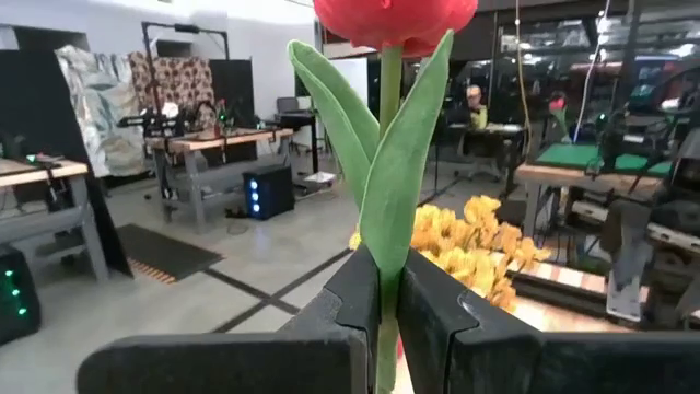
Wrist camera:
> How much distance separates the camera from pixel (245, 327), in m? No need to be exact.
2.01 meters
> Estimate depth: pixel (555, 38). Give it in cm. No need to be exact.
443 centimeters
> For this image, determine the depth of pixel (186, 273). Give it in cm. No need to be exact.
261 centimeters
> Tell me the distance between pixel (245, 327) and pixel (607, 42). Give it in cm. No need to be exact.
492 centimeters
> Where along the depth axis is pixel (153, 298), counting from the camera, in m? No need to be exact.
2.29 meters
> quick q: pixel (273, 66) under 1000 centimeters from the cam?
yes
